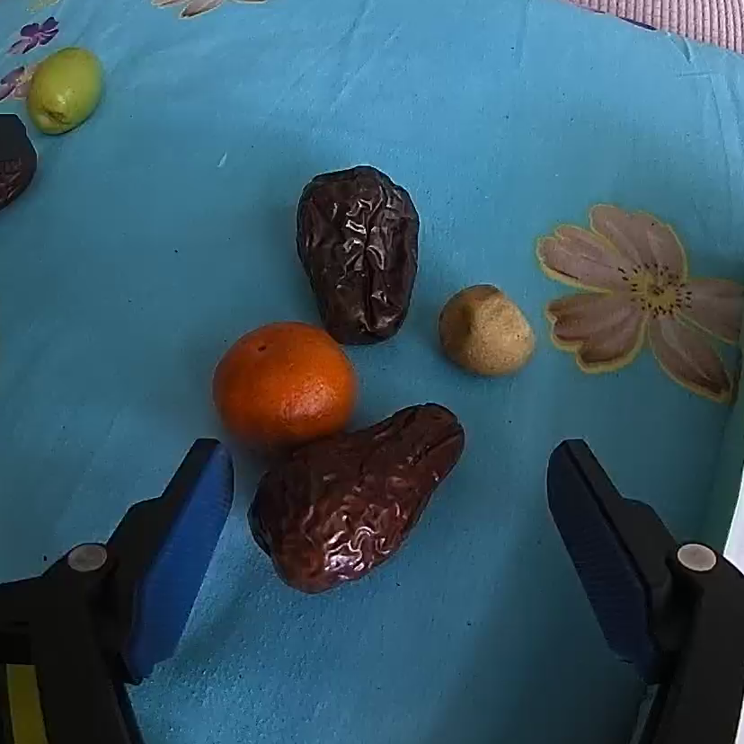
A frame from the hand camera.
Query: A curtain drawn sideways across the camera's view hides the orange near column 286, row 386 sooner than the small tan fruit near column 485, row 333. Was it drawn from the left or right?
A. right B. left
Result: B.
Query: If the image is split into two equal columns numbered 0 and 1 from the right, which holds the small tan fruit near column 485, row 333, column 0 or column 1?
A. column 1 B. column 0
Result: B.
